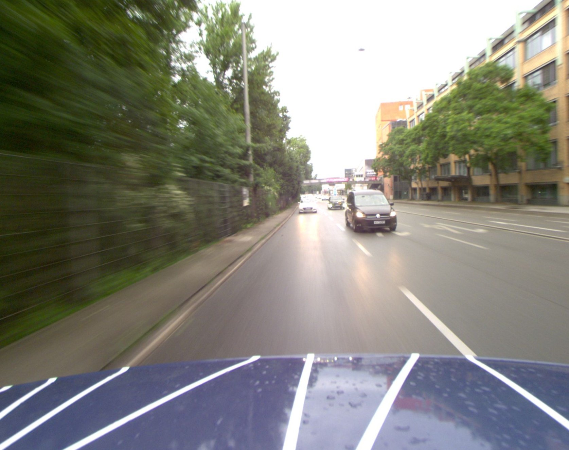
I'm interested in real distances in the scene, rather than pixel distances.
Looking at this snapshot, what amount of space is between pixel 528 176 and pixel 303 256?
119 feet

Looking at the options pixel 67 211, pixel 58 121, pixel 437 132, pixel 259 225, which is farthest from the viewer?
pixel 437 132

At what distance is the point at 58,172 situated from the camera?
4183 mm

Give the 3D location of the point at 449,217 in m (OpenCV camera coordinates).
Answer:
(10.32, -0.46, 18.35)

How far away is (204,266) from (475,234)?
31.6 feet

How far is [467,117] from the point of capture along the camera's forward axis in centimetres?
2576

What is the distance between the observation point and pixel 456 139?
27.0 metres

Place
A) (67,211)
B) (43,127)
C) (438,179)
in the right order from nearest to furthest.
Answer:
(43,127) < (67,211) < (438,179)

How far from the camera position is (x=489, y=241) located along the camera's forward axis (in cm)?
936

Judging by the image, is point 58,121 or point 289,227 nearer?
point 58,121

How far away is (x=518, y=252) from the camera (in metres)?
7.76

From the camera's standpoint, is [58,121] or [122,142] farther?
[122,142]

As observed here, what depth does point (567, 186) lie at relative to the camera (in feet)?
88.2

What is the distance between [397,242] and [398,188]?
6951 cm

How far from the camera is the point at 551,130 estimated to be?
25.0 metres

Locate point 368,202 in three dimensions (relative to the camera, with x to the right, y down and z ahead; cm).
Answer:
(417, -111, 1465)

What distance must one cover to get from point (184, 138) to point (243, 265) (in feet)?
44.7

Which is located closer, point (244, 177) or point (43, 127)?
point (43, 127)

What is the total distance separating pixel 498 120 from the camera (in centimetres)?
2518

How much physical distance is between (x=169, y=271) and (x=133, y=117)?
3758 mm

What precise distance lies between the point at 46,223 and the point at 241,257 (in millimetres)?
4522

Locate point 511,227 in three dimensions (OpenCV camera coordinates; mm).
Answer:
(10011, 90, 12732)

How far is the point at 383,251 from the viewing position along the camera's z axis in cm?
877
